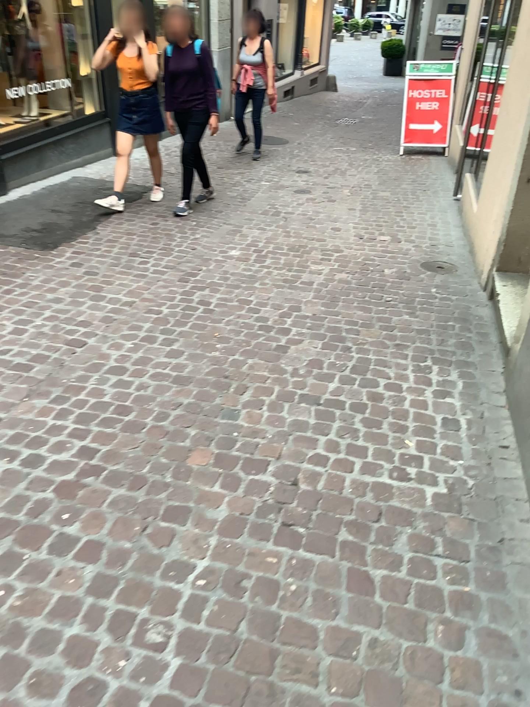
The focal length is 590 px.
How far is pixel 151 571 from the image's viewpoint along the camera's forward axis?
5.93ft

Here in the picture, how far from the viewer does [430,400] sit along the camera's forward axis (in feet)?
8.84

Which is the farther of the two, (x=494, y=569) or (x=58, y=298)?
(x=58, y=298)

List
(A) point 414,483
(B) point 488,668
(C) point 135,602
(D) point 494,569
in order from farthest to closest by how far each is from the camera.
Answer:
(A) point 414,483
(D) point 494,569
(C) point 135,602
(B) point 488,668

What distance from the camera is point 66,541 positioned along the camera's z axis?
1900mm

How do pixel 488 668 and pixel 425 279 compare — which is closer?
pixel 488 668

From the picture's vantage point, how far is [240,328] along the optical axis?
10.9 ft

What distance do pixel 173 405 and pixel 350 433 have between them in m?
0.79

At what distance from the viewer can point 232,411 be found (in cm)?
259

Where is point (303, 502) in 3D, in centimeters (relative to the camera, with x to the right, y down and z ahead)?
(14, 56, 210)

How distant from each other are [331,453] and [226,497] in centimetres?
48

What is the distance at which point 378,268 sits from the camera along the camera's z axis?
13.9ft

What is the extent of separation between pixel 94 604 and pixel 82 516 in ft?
1.22

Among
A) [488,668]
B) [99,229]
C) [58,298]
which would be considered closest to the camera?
[488,668]

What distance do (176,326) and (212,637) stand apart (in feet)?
6.49

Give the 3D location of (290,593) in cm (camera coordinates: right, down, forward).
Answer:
(8, 74, 175)

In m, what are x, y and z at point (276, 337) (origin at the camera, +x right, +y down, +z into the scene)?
(0.07, -0.05, 3.23)

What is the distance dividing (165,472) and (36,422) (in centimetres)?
66

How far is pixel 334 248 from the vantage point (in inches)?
180

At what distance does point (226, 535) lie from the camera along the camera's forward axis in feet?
6.40

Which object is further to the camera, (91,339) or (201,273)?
(201,273)

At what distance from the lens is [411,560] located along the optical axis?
1.87 m

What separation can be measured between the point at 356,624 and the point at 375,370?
4.82 feet
